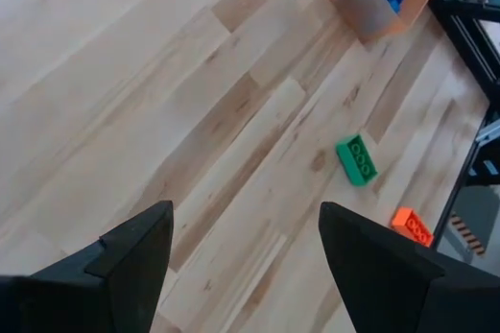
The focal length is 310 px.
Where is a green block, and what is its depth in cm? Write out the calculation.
Position in the image: (352, 152)
Edges: (345, 137), (367, 183)
Apparent size = sqrt((367 - 345)**2 + (183 - 137)**2) = 51 px
Real size ~ 7.2 cm
Distance from the camera = focal length * real size / apparent size = 310 * 7.2 / 51 = 43.8 cm
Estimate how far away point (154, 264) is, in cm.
8.5
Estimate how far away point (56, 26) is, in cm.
29.5
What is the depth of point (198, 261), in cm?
33.4
